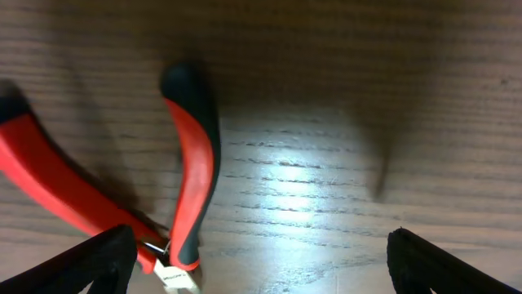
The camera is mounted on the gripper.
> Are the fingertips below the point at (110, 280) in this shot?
No.
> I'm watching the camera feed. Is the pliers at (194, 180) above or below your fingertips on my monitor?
Above.
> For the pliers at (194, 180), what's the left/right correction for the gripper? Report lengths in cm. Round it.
2 centimetres to the left.
